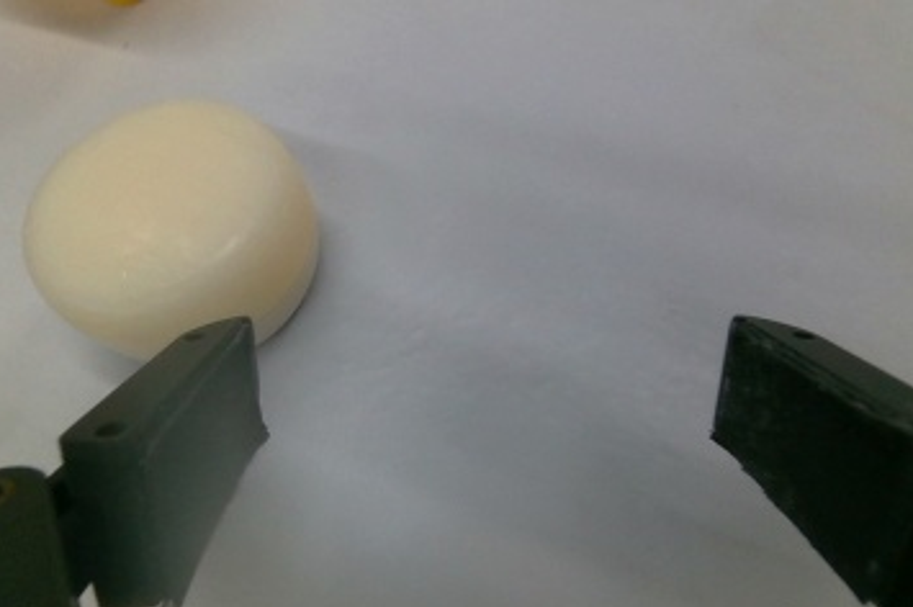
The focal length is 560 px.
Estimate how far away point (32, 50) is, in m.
0.211
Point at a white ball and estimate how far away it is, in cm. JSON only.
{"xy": [173, 235], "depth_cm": 12.5}
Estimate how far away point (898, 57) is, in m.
0.175
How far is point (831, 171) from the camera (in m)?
0.160
